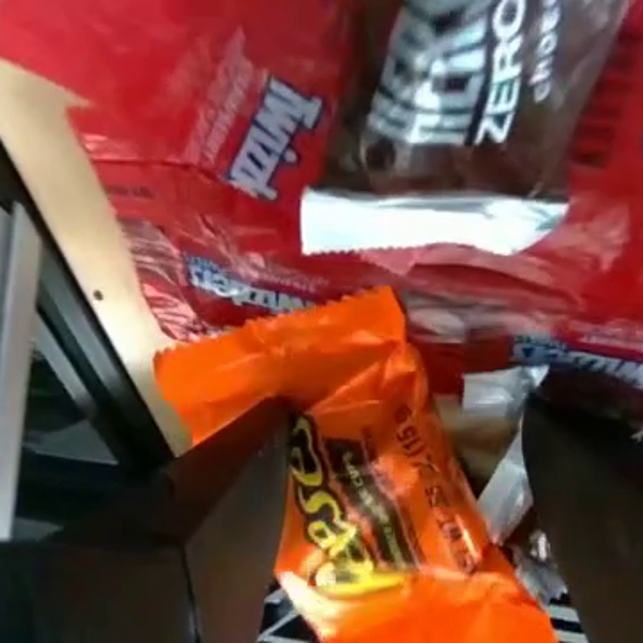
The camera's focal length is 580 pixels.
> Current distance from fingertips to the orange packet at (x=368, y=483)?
~1.7 cm
